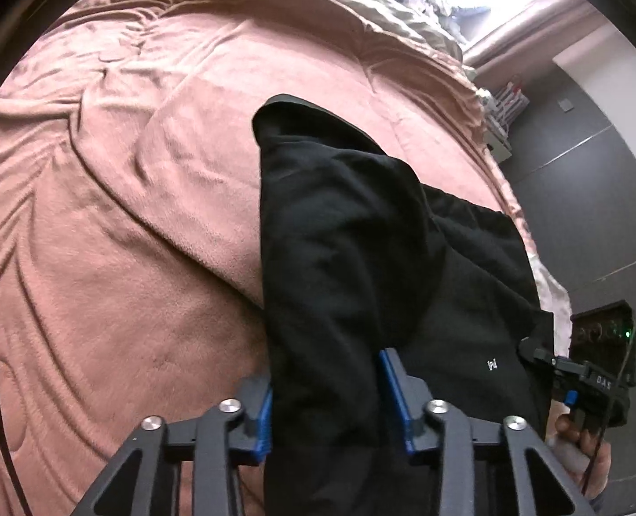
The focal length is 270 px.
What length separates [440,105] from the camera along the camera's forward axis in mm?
505

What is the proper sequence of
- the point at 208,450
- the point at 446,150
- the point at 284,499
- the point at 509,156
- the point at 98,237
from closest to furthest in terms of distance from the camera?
1. the point at 208,450
2. the point at 284,499
3. the point at 98,237
4. the point at 446,150
5. the point at 509,156

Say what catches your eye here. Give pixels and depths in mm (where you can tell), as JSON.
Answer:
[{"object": "pinkish-brown blanket", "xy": [109, 242], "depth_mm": 123}, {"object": "grey wall", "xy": [593, 177]}, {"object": "black garment", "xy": [355, 252], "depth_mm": 117}]

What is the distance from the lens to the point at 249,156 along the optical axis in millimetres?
196

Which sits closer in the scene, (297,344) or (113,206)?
(297,344)

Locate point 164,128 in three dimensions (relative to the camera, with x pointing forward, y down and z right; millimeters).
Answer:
(169, -102, -118)

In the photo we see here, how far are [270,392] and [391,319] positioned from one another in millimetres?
69

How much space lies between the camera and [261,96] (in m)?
0.239

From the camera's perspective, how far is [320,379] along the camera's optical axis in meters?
0.091

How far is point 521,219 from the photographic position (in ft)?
1.801

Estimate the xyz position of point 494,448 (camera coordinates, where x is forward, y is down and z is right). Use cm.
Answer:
(5.4, 5.7, 5.4)

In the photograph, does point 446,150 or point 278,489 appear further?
point 446,150

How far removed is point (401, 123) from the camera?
0.378 meters

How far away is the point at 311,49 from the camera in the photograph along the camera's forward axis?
0.363 meters

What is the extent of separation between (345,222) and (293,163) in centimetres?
4.0

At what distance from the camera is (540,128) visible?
1.061 m

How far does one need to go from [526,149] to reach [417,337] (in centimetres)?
169.9
